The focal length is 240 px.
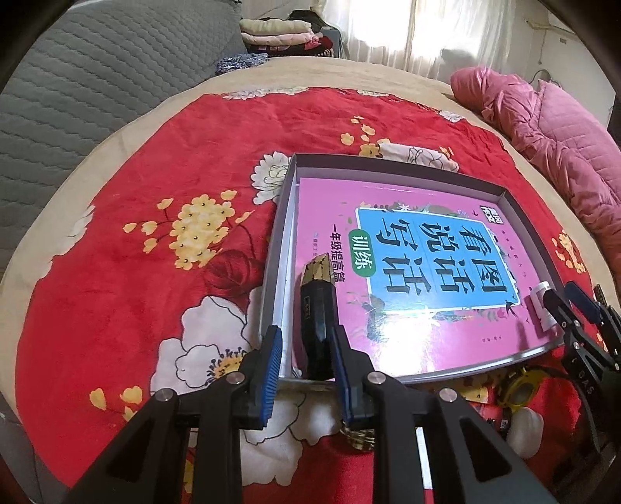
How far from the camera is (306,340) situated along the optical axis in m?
0.135

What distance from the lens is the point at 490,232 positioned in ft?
0.729

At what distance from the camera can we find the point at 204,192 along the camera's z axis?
0.233 metres

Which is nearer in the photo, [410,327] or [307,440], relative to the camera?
[307,440]

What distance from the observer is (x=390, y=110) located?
39.7cm

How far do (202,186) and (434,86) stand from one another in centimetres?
135.5

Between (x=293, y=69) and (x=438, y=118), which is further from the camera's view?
(x=293, y=69)

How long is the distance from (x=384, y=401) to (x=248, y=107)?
0.523 meters

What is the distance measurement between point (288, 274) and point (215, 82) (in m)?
0.896

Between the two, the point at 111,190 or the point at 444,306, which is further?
the point at 111,190

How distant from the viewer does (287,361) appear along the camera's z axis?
5.71 inches

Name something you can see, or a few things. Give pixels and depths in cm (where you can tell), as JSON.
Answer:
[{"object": "grey tray", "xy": [388, 165], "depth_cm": 24.4}, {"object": "white pill bottle", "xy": [539, 308]}, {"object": "yellow gadget", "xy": [520, 388]}]

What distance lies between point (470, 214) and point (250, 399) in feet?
0.982

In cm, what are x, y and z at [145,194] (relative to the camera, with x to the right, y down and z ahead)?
(-19.6, -9.2, 22.8)

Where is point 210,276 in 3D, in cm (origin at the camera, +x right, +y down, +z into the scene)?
(-7.4, 0.4, 17.2)

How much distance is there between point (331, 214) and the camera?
0.224 metres

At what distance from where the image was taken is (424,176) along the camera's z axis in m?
0.248

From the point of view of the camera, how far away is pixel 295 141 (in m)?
0.292
